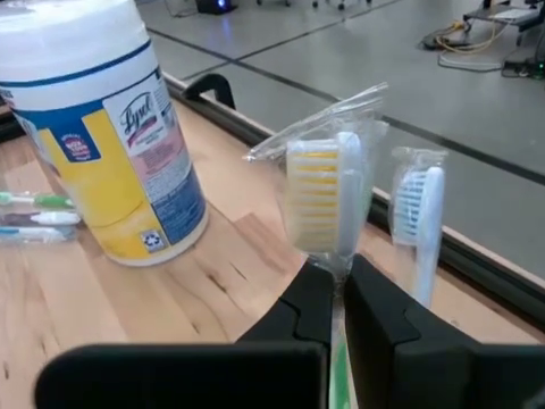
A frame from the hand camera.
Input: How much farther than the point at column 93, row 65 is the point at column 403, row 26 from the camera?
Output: ~329.8 cm
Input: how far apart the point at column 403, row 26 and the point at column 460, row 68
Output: ~116.1 cm
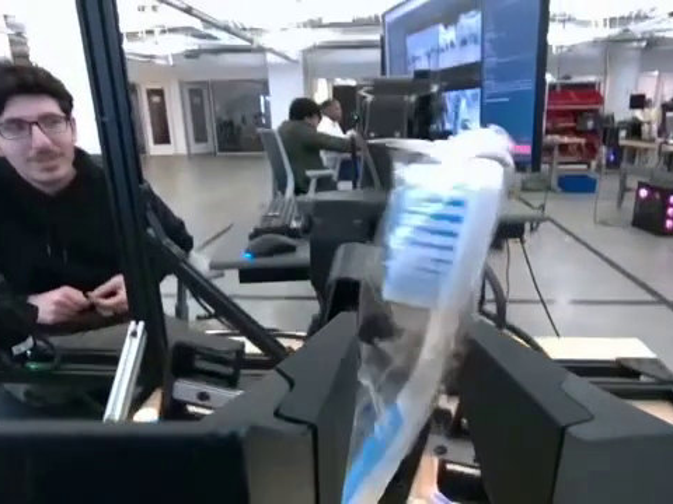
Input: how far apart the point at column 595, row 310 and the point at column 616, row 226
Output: ~232.2 cm
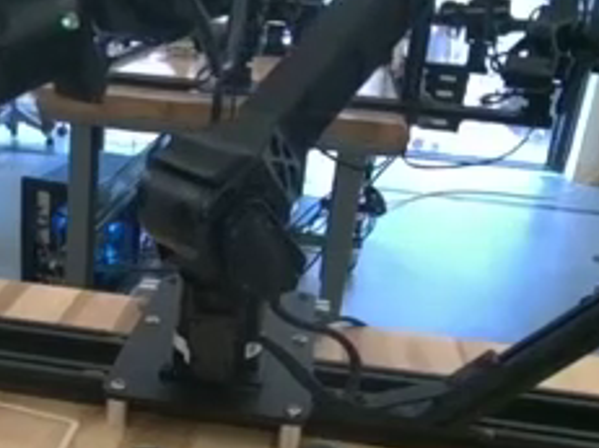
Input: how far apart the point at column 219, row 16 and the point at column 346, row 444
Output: ~26.0 cm
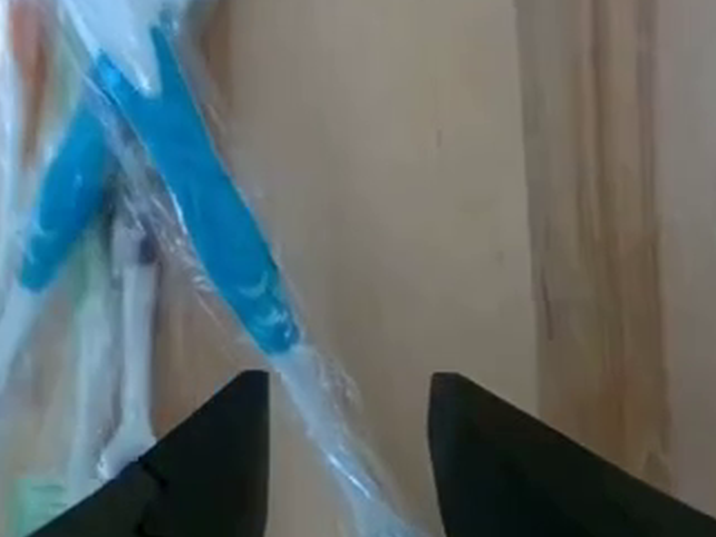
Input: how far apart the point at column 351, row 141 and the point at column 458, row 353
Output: ~4.2 cm
